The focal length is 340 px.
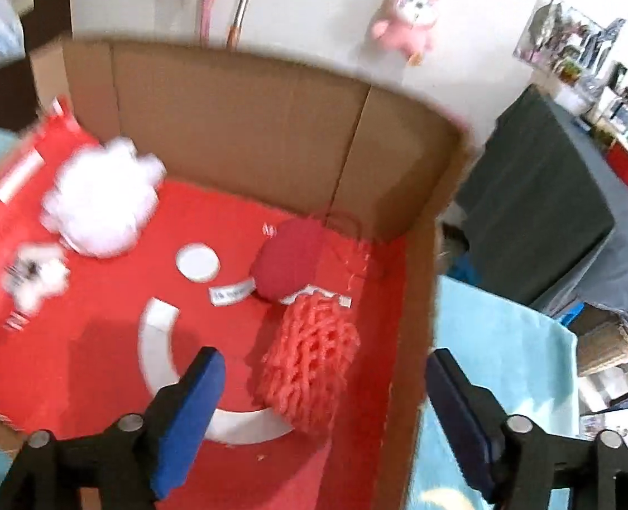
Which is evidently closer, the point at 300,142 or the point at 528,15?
the point at 300,142

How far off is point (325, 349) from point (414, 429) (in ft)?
0.215

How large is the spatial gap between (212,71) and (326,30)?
3.026 feet

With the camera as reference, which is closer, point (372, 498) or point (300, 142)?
point (372, 498)

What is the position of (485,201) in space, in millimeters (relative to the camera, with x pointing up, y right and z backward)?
(171, 533, -973)

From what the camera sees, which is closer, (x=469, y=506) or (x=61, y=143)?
(x=469, y=506)

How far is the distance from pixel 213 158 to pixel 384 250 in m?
0.165

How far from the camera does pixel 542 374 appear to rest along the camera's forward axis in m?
0.254

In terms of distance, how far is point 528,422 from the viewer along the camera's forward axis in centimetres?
6.5

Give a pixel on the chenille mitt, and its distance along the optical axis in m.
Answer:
[312,364], 0.179 m

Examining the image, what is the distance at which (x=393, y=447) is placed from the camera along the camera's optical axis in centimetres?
15.4

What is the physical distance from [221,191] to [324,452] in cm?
23.0

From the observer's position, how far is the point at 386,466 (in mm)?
151

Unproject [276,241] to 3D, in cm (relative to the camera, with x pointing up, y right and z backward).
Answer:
(1.0, -2.8, -25.1)

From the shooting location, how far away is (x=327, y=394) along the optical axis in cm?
17.4

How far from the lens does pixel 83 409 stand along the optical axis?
0.551ft

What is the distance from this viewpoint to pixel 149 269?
0.241 meters

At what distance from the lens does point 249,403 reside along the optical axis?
0.199 meters
